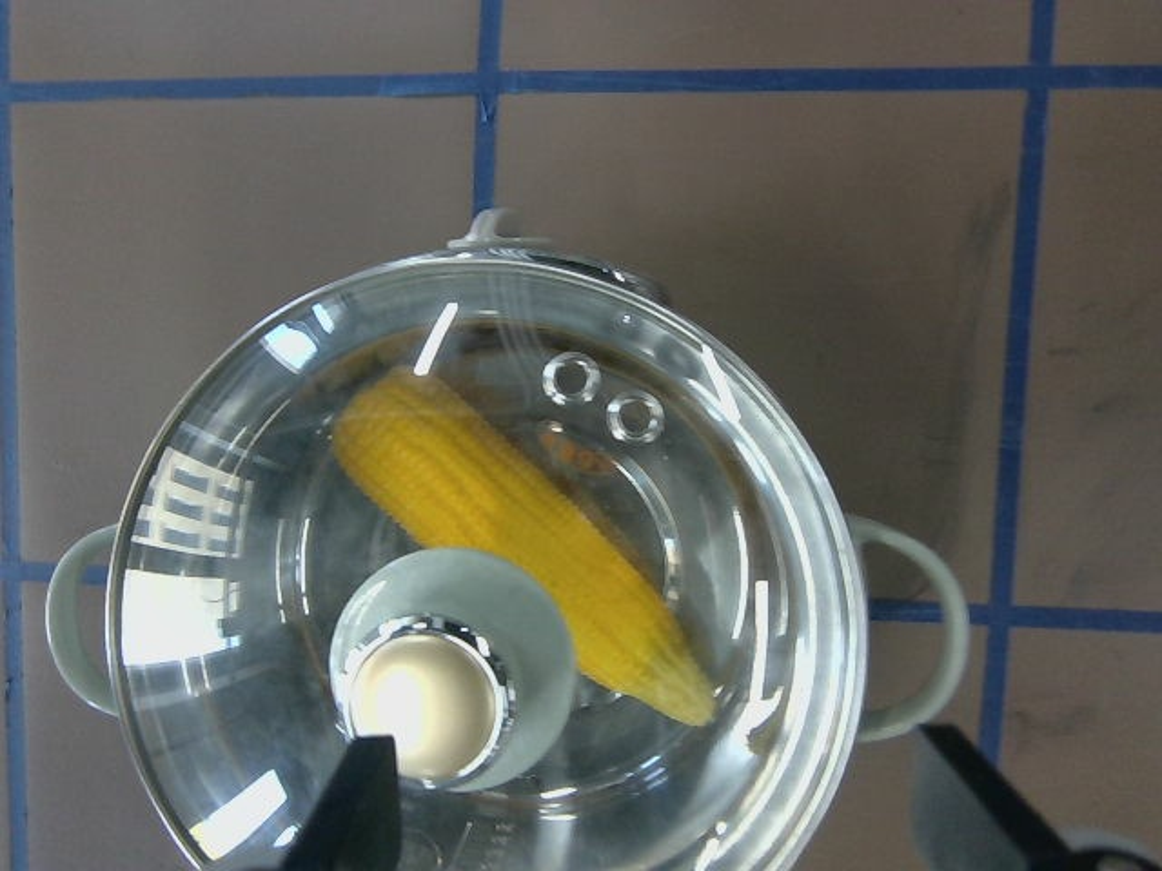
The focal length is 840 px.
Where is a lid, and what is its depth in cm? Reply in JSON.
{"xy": [320, 489], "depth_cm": 32.3}
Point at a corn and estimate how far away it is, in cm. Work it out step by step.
Location: (425, 458)
Endpoints: (356, 395), (710, 716)
Apparent span = sqrt((710 - 356)^2 + (716 - 395)^2) = 478 px
Actual span: about 17.9 cm
Depth = focal length * actual span / apparent span = 840 * 17.9 / 478 = 31.5 cm
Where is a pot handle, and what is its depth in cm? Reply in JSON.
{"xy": [78, 670], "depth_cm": 29.7}
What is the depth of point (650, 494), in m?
0.34
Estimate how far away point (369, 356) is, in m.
0.29
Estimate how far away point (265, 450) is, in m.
0.29
